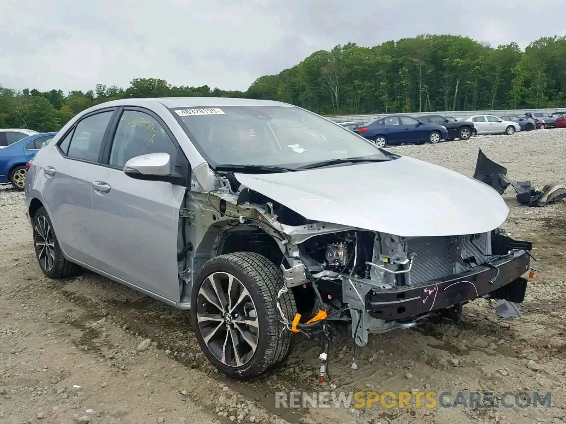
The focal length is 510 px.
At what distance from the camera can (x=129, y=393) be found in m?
3.18

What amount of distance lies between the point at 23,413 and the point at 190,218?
1519 mm

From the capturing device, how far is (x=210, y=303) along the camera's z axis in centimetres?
334

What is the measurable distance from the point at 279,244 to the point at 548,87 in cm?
8541

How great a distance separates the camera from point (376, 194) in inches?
120

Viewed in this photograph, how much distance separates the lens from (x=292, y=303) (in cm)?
299

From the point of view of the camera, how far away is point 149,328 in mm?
4160

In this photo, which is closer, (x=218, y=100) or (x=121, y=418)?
(x=121, y=418)

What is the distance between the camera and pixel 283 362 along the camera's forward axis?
10.4ft

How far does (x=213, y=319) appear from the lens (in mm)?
3322

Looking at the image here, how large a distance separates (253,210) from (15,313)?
2.94m

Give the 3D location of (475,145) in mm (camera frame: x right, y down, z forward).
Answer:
(7069, -2456, 18781)

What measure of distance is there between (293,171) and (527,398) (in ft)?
6.40

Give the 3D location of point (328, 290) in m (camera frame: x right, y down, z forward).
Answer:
(0.26, 0.46, 2.96)

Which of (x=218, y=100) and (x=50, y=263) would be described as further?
(x=50, y=263)

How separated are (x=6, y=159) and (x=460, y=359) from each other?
45.3ft

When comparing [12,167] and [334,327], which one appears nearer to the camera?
[334,327]

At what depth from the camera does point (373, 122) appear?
23.3 metres

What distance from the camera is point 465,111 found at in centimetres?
5597

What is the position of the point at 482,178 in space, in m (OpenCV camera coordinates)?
(2.93, -0.49, 7.54)

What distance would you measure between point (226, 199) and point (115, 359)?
1487mm

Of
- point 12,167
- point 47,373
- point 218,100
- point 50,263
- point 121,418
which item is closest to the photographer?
point 121,418

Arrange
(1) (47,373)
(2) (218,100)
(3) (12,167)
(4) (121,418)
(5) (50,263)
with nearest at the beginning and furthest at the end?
1. (4) (121,418)
2. (1) (47,373)
3. (2) (218,100)
4. (5) (50,263)
5. (3) (12,167)
